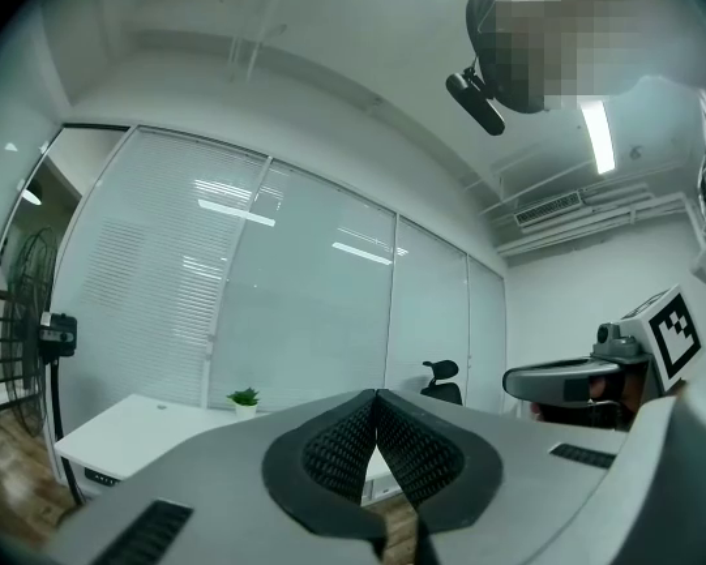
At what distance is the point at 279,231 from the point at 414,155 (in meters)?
1.929

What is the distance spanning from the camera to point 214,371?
900 millimetres

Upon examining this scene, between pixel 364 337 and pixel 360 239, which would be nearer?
pixel 364 337

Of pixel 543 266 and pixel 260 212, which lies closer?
pixel 260 212

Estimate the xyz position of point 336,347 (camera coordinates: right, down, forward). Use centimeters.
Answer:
(-11.5, 42.4, 124.3)

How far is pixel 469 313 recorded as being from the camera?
200.6cm

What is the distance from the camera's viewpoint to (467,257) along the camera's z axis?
7.255 ft

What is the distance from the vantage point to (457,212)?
2.304 m

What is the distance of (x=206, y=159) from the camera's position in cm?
109.8

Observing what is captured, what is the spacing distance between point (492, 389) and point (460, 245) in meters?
1.937

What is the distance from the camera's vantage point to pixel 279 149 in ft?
4.440

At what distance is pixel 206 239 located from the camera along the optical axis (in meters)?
1.026

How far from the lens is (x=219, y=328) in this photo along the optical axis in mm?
968

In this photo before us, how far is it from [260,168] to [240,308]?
975 mm

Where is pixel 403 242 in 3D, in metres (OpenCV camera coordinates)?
(0.454, -0.370, 1.733)

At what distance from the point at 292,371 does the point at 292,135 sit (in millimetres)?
1786

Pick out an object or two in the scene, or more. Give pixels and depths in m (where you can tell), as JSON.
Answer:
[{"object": "strip light", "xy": [597, 135]}, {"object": "small green plant", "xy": [244, 398], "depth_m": 0.812}, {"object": "glass wall", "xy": [308, 303]}]
